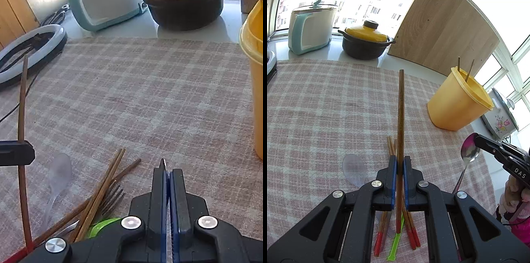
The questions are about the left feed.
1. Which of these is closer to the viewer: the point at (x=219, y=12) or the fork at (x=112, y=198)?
fork at (x=112, y=198)
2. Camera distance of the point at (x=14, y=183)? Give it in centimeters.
31.7
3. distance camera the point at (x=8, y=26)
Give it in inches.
24.6
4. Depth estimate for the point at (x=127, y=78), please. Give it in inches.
14.9
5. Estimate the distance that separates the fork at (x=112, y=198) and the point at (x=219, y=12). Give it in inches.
15.2
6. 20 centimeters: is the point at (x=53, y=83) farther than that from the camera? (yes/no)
yes
